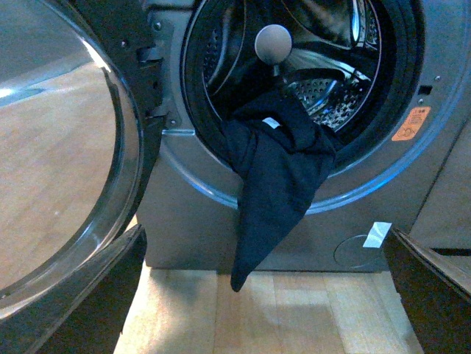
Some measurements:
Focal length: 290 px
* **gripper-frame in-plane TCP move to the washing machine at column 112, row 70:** Left: 5.6 in, up: 0.5 in
